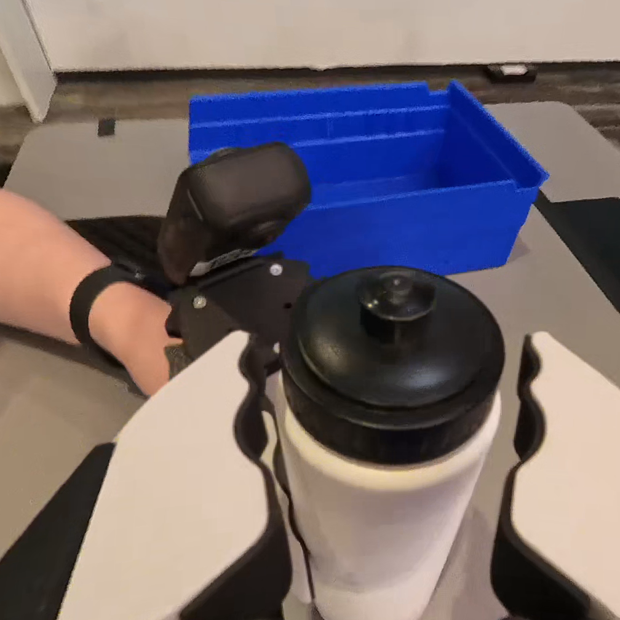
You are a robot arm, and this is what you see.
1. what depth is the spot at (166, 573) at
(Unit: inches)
2.7 in
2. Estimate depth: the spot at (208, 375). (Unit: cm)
11.2 cm
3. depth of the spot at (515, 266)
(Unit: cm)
47.7 cm
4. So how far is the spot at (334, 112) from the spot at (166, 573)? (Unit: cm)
54.2 cm
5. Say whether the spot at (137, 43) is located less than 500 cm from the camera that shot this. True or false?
True
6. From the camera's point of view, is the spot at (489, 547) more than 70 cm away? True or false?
False
